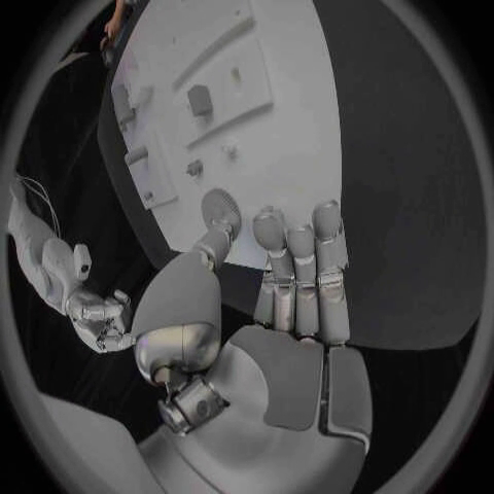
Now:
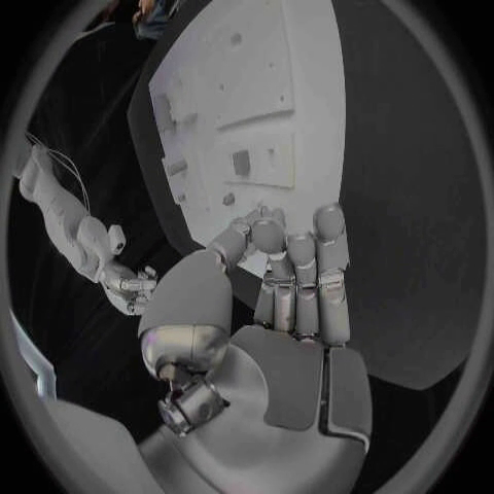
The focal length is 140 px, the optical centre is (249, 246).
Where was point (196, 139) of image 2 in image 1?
[154, 116]
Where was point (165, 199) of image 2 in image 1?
[139, 212]
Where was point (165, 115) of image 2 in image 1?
[123, 106]
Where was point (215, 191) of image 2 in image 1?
[181, 169]
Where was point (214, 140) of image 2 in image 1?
[171, 104]
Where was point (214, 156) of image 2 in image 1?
[173, 124]
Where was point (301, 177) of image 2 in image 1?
[279, 90]
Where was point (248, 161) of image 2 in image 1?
[208, 98]
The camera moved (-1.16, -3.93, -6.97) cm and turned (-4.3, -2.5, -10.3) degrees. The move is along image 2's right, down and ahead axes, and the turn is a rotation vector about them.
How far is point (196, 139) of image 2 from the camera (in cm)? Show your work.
Match in image 1: (154, 116)
Lens distortion: too large to triangulate
Estimated depth ≈ 20.6 cm
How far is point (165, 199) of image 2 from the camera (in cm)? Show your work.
Match in image 1: (139, 212)
Lens distortion: too large to triangulate
Estimated depth ≈ 43.8 cm
